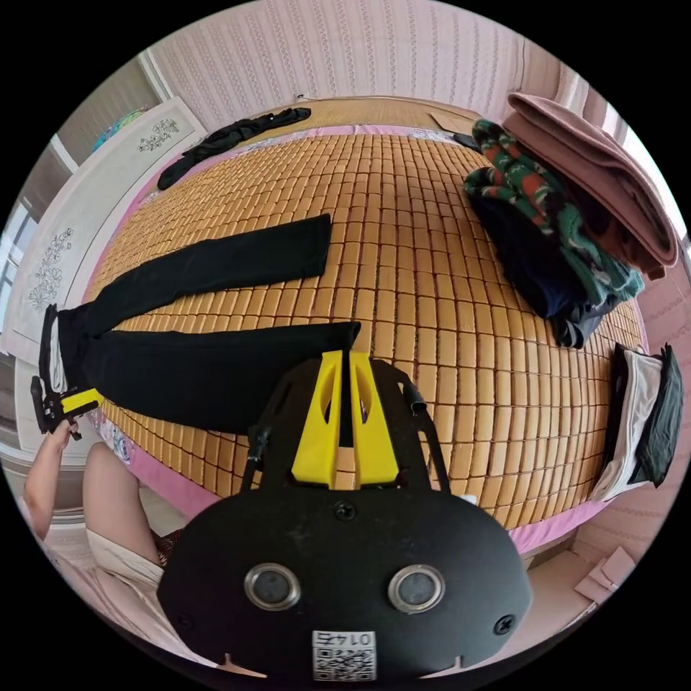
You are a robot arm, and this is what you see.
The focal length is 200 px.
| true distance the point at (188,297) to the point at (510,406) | 58.3 centimeters |
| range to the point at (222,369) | 26.6 centimeters |
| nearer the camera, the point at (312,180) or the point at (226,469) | the point at (226,469) |
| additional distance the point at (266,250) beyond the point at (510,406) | 9.7 centimeters |
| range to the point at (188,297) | 32.7 centimeters |
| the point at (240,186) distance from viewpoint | 41.0 centimeters |
